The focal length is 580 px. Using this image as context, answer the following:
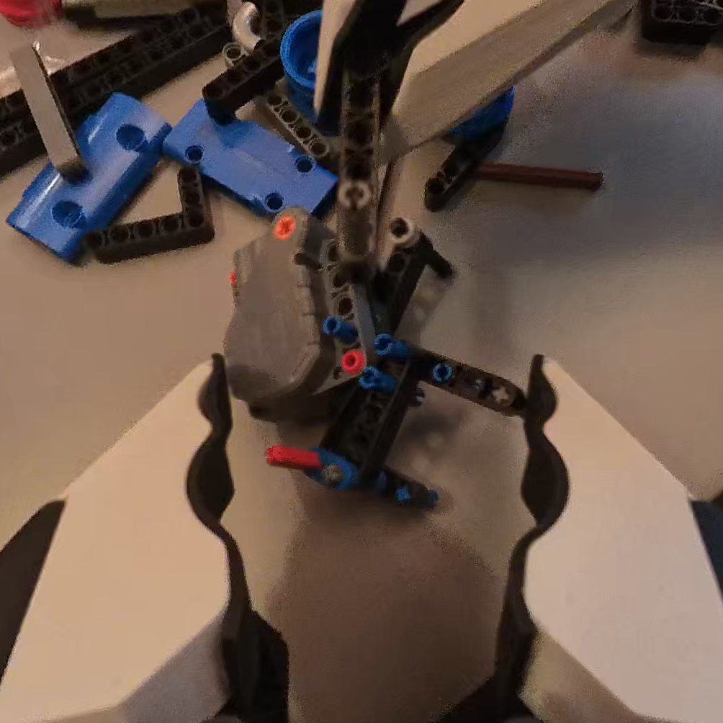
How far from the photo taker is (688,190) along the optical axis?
191mm

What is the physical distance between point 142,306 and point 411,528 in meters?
0.11

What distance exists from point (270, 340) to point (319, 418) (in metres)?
0.03

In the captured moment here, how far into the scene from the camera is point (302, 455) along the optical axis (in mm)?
134

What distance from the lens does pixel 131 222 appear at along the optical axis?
198 mm

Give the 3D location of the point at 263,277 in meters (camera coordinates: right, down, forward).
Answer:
(-0.025, -0.021, 0.156)

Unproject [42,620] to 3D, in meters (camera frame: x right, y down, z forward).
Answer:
(-0.039, 0.032, 0.069)

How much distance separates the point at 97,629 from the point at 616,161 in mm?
198

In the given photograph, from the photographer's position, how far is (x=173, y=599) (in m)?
0.07

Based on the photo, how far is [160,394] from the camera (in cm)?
17.8

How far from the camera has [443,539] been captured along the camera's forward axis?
0.16 m

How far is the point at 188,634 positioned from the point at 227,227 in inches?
5.95

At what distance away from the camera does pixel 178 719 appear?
0.208ft

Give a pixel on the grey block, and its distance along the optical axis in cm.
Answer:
(279, 328), 14.8 cm

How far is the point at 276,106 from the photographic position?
201 millimetres

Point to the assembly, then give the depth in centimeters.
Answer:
(332, 343), 14.5 centimeters
